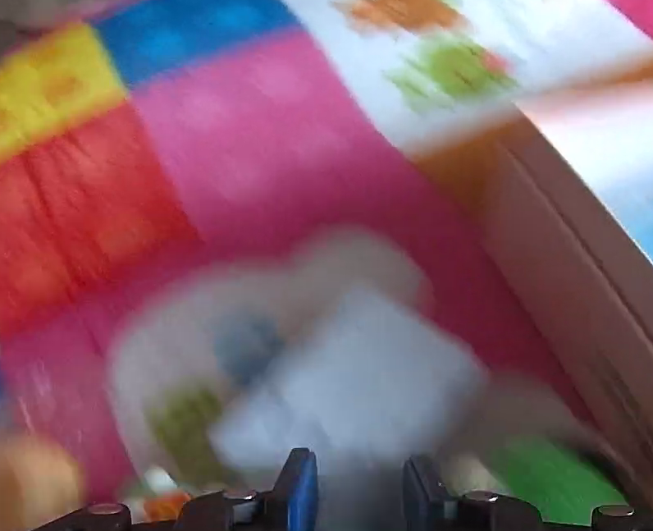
> How far apart are the point at [338, 244] and the point at [289, 500] in real space, point to point?
I get 14.4 cm.
> depth of the point at [155, 174]
25.9 cm.
> Give the depth of the point at [289, 500] relative to the camera.
About 10.3 cm.
